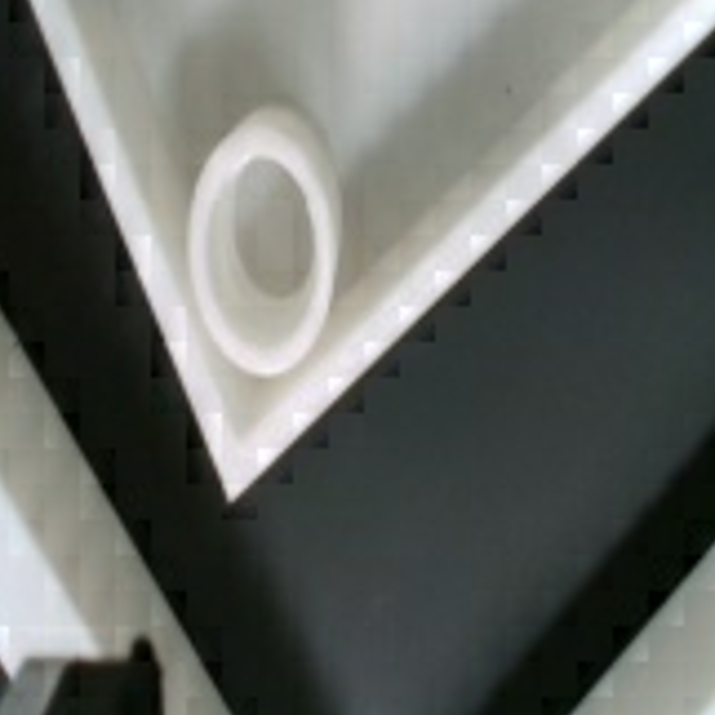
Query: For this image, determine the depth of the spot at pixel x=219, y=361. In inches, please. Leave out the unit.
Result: 6.6
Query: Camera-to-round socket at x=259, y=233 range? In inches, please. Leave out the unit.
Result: 7.2
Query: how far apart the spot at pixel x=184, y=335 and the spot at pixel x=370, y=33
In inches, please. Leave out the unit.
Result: 2.4
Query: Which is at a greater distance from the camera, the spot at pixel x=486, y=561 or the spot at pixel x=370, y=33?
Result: spot at pixel x=486, y=561
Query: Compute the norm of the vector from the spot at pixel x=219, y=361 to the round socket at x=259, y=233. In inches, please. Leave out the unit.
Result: 1.0
